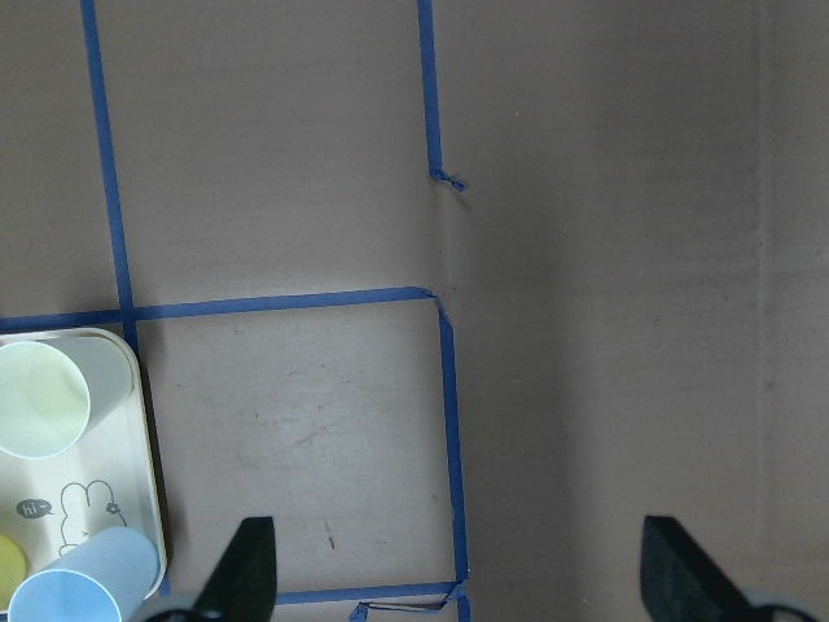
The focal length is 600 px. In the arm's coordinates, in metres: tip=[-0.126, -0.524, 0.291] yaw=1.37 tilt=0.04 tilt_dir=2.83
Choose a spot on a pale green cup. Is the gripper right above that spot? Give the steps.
Pale green cup: at (45, 395)
Going straight down, the gripper lands at: (435, 358)
Gap right in the picture: about -0.301 m
Gap up in the picture: about -0.022 m
Picture right, in the arm's axes = (cos(yaw), sin(yaw)) = (cos(1.37), sin(1.37)) = (0.199, 0.980)
Picture up, in the arm's axes = (-sin(yaw), cos(yaw)) = (-0.980, 0.199)
Move = gap right * picture right + gap up * picture up = -0.301 * (0.199, 0.980) + (-0.022) * (-0.980, 0.199) = (-0.038, -0.299) m
Goal = tip + move = (-0.126, -0.524) + (-0.038, -0.299) = (-0.164, -0.823) m
Length of the move = sqrt((-0.038)^2 + (-0.299)^2) = 0.301 m
Lined up (within 0.02 m)? 0.301 >= 0.02, so no
